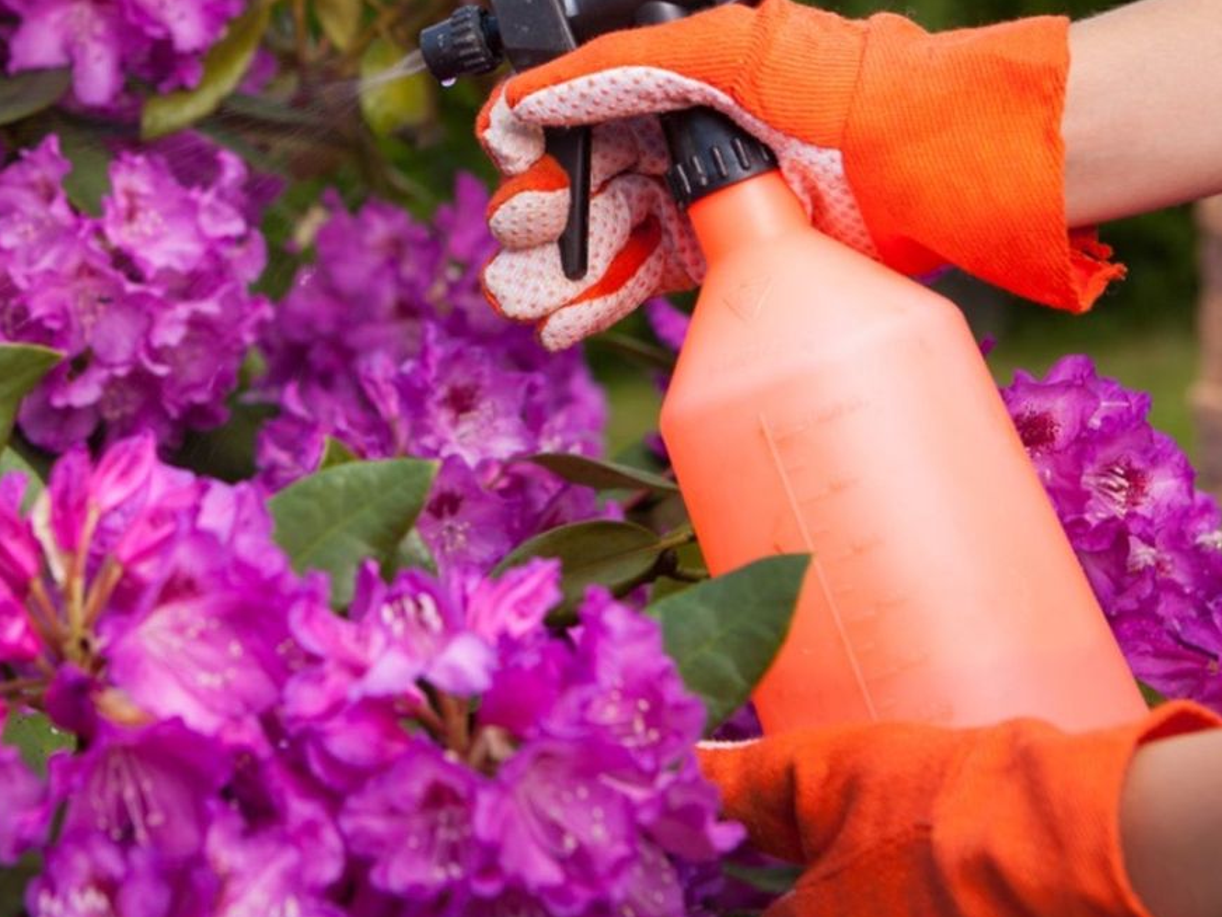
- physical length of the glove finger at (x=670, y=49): 0.084m
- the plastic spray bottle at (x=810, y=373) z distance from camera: 0.883m
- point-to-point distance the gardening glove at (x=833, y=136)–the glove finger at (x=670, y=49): 0.056m
